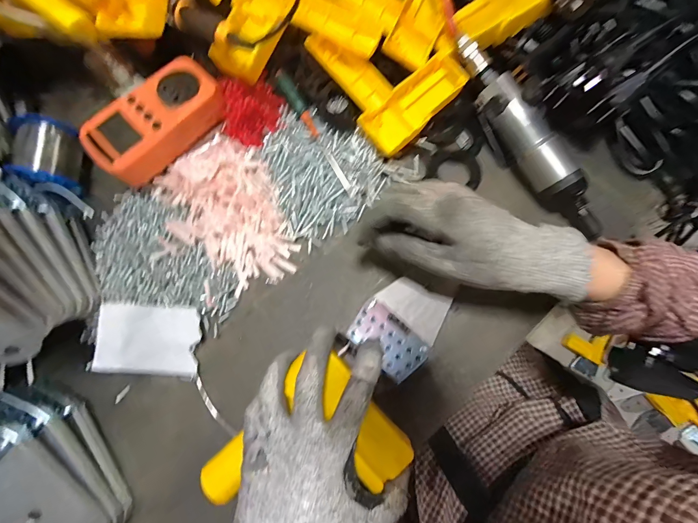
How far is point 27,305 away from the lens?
229mm

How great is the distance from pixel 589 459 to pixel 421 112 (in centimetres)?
34.6

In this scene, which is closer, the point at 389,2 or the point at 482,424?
the point at 389,2

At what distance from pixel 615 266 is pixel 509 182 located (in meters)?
0.153

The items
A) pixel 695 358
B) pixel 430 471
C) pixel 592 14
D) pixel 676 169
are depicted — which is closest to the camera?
pixel 695 358

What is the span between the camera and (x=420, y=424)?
281mm

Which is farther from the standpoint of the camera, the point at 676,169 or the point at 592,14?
the point at 676,169

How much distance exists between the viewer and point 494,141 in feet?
1.110

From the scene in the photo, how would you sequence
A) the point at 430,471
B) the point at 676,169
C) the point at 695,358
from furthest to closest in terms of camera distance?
1. the point at 430,471
2. the point at 676,169
3. the point at 695,358

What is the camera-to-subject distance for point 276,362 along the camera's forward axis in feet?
0.822

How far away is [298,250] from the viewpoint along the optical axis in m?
0.324

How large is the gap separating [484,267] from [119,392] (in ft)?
1.115

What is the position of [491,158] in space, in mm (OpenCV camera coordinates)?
(159, -115, 351)

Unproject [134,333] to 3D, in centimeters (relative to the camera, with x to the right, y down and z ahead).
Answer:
(-20.3, 6.9, 29.8)

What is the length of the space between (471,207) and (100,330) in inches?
13.61

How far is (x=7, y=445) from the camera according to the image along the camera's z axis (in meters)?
0.212

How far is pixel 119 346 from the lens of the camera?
0.973ft

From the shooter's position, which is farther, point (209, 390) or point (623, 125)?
point (623, 125)

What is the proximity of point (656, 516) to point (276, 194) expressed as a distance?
14.01 inches

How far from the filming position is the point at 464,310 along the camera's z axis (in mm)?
310

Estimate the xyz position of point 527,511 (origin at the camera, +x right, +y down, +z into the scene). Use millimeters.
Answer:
(145, 202, 254)

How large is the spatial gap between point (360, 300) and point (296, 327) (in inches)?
2.65

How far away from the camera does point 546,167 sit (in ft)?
1.025
